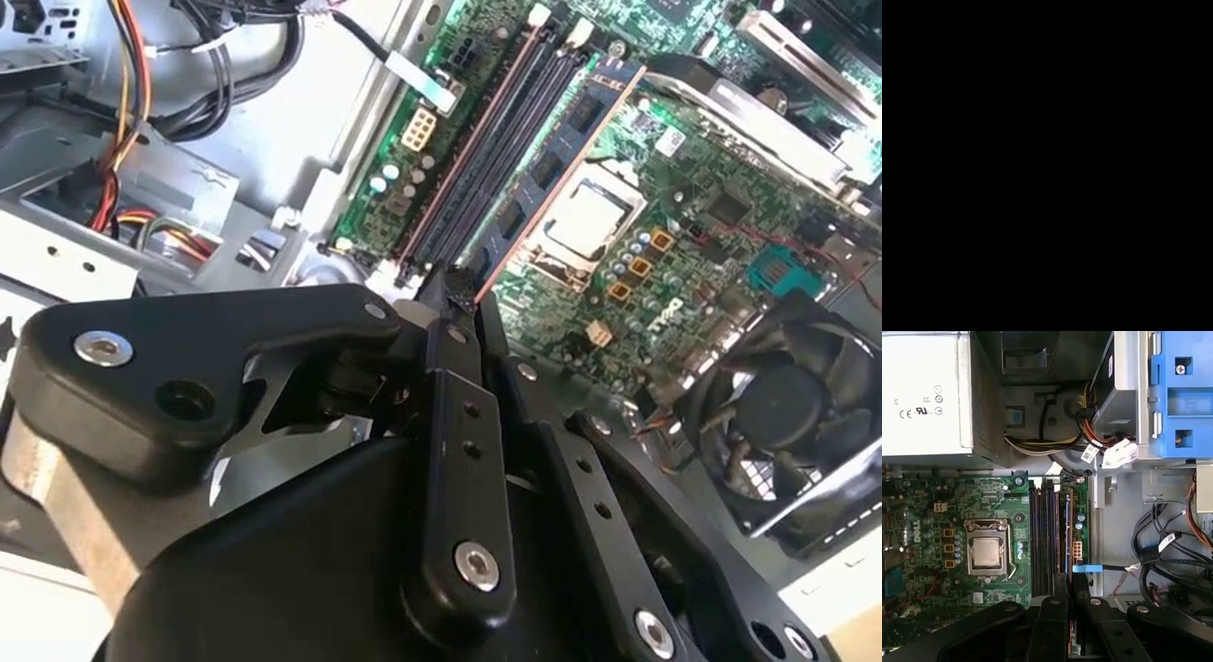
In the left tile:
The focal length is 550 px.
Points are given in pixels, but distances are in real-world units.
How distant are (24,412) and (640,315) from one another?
328 mm

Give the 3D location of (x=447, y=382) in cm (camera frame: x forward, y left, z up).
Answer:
(9.8, -0.1, -0.9)

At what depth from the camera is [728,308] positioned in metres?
0.337

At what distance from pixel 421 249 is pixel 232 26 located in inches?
5.46

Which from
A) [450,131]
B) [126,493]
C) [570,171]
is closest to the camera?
[126,493]

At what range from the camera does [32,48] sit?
23.8 centimetres

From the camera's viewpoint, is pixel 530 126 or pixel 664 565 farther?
pixel 530 126

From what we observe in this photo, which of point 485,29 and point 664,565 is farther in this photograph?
point 485,29

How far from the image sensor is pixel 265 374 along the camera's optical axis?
0.294ft

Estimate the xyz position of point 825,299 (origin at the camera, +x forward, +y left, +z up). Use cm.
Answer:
(29.0, -20.7, 1.7)

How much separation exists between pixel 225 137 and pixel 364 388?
9.65 inches

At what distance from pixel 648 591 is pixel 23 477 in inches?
3.23

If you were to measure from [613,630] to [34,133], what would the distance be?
11.03 inches

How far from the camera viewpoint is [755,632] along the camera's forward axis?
79mm

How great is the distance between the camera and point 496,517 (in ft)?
0.236

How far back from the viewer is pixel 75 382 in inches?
2.48

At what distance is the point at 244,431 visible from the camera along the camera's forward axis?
9.2 centimetres

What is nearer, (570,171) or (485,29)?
(570,171)

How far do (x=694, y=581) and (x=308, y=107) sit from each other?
0.282 metres

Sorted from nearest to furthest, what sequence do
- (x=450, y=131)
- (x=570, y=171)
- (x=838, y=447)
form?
(x=570, y=171) → (x=838, y=447) → (x=450, y=131)

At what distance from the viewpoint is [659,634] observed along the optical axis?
6.4 centimetres

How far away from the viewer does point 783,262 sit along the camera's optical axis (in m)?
0.306

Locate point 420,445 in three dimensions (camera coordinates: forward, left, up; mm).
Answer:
(84, 3, -18)
